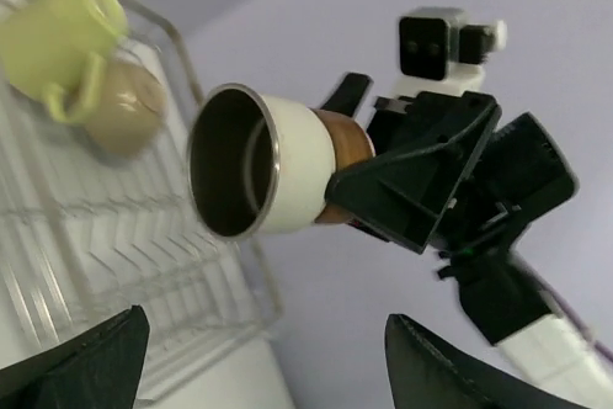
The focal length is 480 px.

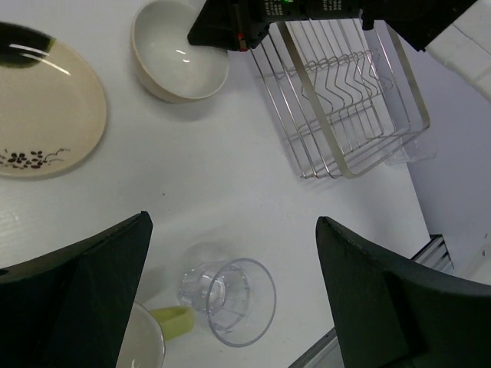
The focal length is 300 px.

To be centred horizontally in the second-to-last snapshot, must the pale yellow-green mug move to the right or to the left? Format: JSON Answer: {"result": "right"}
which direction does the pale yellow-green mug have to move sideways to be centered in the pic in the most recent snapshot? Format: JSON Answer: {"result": "right"}
